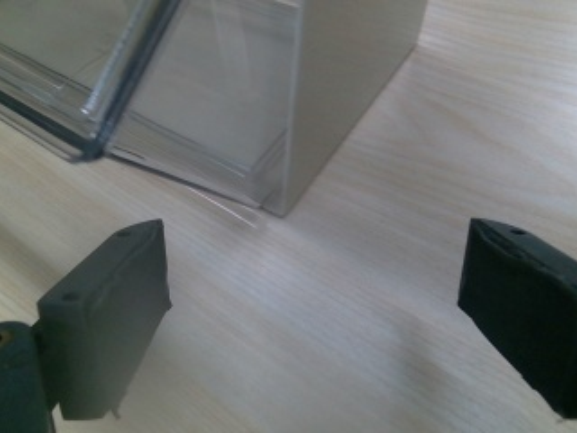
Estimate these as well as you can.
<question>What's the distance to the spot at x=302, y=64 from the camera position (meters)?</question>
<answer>0.113 m</answer>
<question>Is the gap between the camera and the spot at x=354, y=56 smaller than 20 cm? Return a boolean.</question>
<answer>true</answer>
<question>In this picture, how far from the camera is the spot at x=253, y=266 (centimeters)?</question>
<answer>14.4 cm</answer>
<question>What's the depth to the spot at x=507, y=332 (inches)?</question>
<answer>3.2 in</answer>
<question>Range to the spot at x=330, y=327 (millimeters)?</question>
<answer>130 mm</answer>
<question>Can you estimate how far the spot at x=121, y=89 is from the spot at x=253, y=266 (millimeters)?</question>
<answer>88 mm</answer>
